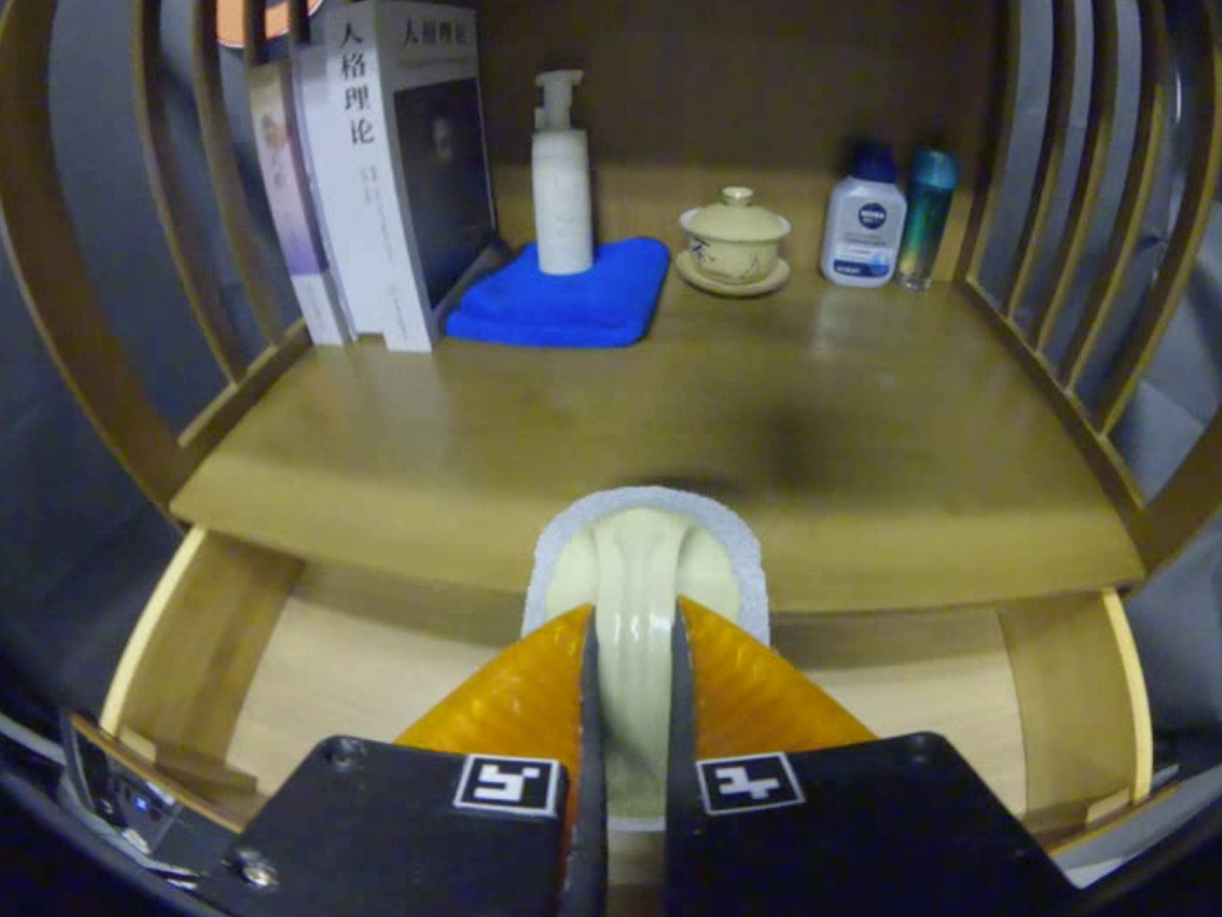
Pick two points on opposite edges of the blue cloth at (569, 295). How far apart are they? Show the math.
Physical size ≈ 14.1 cm
Edges: (461, 302), (660, 290)
Apparent size = √((660 - 461)² + (302 - 290)²) = 199 px
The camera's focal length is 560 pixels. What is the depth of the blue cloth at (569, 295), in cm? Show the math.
Depth = focal length · physical size / apparent size = 560 · 14.1 / 199 = 39.7 cm
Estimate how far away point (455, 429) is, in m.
0.29
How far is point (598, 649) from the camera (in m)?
0.12
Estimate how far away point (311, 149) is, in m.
0.27
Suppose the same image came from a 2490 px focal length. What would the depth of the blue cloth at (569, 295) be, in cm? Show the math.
Depth = focal length · physical size / apparent size = 2490 · 14.1 / 199 = 176.4 cm
